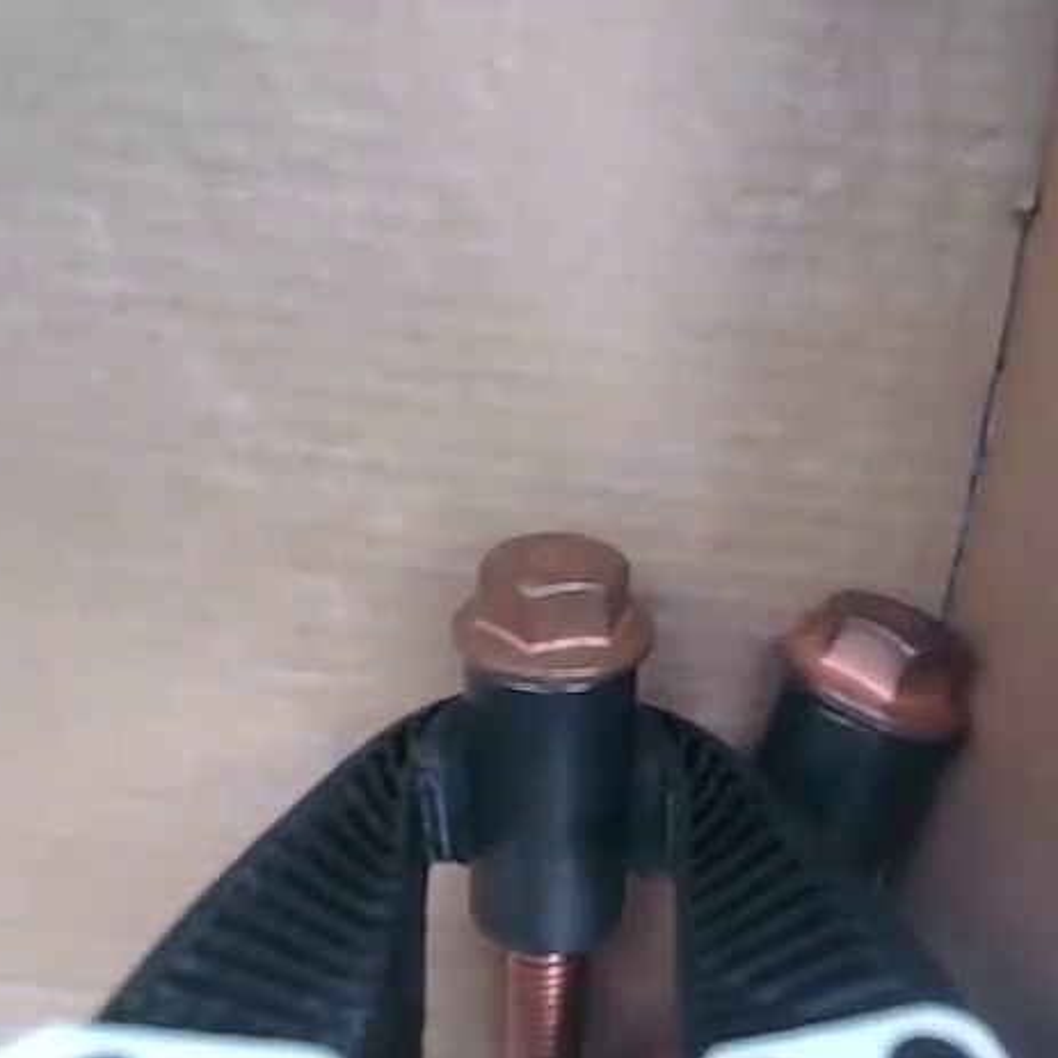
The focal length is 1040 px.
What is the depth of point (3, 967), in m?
0.140
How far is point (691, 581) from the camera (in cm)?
12.2
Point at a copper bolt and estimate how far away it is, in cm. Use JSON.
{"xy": [869, 652], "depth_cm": 11.1}
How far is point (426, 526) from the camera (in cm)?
12.2
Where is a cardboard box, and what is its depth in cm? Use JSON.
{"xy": [321, 298], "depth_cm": 11.6}
